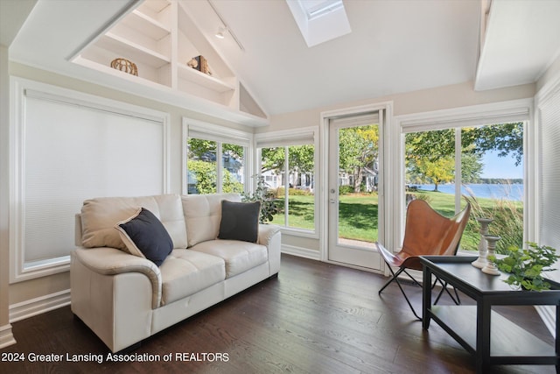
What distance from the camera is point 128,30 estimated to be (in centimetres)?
281

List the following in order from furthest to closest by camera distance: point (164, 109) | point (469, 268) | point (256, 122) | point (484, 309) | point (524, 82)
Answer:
point (256, 122)
point (164, 109)
point (524, 82)
point (469, 268)
point (484, 309)

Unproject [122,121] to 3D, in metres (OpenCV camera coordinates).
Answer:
(-1.75, -0.73, 2.79)

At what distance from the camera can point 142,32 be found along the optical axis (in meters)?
2.91

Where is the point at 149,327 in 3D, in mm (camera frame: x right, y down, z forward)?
(-926, 991, 1778)

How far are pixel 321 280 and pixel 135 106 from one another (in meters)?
2.95

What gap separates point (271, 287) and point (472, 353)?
1.77 metres

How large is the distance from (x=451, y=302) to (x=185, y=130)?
143 inches

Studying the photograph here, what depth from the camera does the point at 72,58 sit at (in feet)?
6.83

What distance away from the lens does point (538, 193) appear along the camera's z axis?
7.64 feet

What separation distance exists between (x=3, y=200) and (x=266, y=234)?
86.6 inches

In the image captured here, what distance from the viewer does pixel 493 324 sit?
187 cm

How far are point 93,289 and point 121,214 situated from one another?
0.65m

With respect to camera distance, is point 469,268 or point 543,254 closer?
point 543,254

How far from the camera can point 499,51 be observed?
1.94m

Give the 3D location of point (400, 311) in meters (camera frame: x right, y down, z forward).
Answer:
(1.09, 1.13, 2.28)

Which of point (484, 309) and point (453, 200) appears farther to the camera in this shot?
point (453, 200)

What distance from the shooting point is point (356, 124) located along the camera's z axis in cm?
353

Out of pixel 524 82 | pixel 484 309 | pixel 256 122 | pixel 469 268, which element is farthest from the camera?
pixel 256 122

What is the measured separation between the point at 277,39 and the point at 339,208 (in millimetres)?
2398

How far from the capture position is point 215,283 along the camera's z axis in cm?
223

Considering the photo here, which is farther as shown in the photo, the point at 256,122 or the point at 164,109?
the point at 256,122

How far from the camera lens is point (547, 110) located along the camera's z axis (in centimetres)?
218
